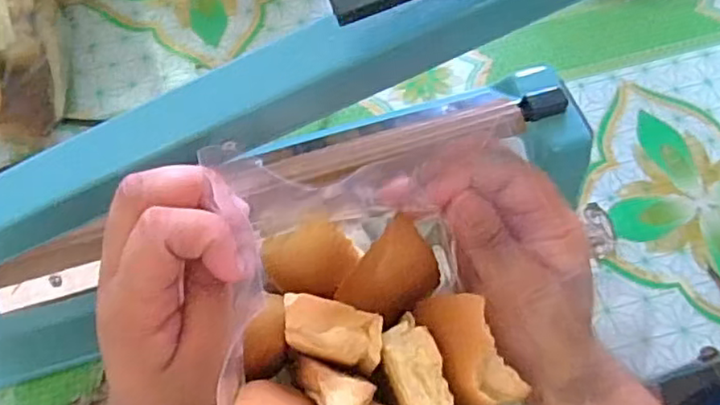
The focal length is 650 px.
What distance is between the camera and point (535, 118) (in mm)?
380

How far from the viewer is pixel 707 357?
0.424 m

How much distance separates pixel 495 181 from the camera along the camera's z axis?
0.869ft

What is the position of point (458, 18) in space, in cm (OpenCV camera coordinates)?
(3.9, -7.6, 26.0)

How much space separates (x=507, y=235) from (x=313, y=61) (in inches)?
4.26

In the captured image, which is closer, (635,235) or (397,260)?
(397,260)

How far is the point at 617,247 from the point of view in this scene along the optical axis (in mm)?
444

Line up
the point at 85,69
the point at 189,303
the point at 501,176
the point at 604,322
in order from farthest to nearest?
the point at 85,69
the point at 604,322
the point at 501,176
the point at 189,303

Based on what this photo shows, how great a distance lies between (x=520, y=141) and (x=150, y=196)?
0.747 ft

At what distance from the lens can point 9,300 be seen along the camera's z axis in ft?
1.115

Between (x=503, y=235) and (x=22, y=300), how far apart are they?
0.253 m

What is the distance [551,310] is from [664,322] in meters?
0.189

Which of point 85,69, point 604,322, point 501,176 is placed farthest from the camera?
point 85,69

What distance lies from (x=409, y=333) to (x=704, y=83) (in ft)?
1.152

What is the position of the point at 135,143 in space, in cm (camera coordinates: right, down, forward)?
(-10.2, -2.7, 28.5)

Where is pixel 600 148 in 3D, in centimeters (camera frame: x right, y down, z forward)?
(16.8, -4.1, 47.0)

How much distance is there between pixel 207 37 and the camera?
49.7 centimetres

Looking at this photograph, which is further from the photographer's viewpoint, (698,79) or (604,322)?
(698,79)

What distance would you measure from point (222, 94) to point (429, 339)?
5.33 inches

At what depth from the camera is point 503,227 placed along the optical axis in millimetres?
276

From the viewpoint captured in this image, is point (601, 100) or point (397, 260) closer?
point (397, 260)

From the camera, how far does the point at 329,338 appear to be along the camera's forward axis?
257mm

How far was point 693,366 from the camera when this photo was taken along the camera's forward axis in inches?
16.71
